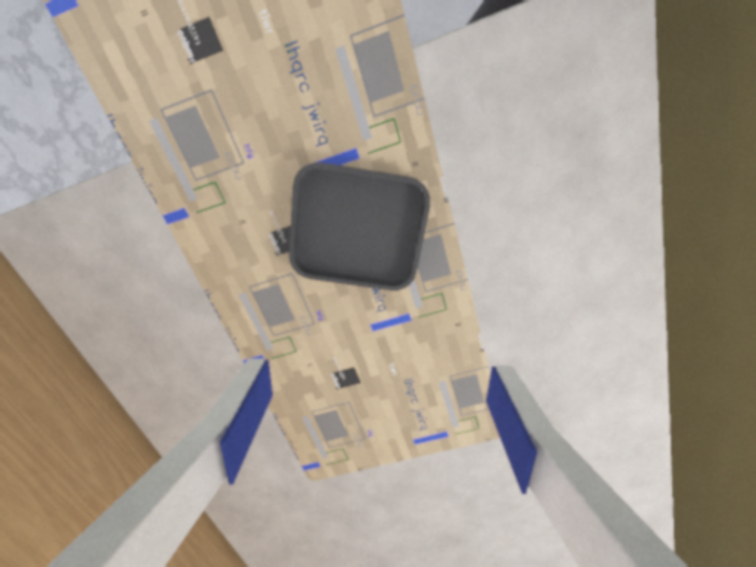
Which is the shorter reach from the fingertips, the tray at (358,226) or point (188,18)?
The tray at (358,226)
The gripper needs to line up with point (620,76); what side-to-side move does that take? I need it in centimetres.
Right by 24.3 cm
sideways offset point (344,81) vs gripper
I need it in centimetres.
Left by 4.1 cm
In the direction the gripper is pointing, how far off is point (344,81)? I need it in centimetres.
~29.9 cm
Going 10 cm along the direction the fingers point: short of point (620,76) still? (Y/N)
Y
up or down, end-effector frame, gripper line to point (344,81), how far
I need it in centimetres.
Up by 14.2 cm
